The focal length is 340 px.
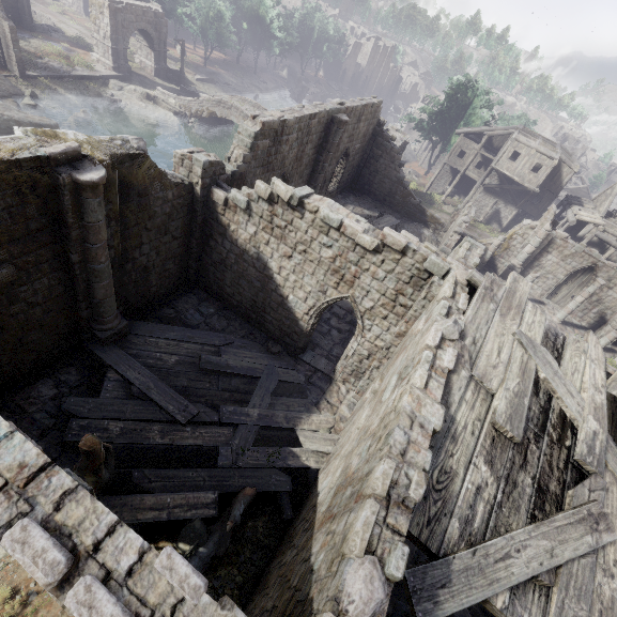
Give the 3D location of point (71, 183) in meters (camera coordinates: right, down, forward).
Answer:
(-5.37, -2.82, 8.09)

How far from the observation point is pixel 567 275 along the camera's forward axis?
1004 inches

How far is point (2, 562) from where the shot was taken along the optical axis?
27.0ft

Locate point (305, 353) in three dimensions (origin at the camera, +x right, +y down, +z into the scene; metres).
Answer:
(-0.12, 1.99, 14.89)

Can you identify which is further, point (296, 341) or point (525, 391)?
point (296, 341)

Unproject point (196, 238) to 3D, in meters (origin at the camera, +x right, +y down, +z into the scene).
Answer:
(-4.38, -2.70, 13.72)

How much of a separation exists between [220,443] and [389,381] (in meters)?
5.84

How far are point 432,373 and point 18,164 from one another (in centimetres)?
937

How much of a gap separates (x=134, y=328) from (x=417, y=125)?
48426 mm

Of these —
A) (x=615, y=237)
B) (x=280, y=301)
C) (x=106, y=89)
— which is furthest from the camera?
(x=106, y=89)

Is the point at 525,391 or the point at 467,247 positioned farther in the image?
the point at 467,247

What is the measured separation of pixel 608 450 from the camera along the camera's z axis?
7368 mm

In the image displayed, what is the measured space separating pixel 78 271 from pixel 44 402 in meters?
4.27

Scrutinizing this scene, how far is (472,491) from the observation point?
5.92 metres

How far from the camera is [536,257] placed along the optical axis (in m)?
25.9

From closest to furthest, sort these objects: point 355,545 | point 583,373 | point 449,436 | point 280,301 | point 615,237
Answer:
1. point 355,545
2. point 449,436
3. point 583,373
4. point 280,301
5. point 615,237

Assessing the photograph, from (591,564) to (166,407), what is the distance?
10.7 metres

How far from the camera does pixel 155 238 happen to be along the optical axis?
1216 cm

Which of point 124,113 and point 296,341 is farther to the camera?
point 124,113

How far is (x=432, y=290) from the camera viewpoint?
9.89m

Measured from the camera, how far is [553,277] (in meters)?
26.0

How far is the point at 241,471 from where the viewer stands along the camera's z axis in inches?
400

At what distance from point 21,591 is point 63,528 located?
23.3ft
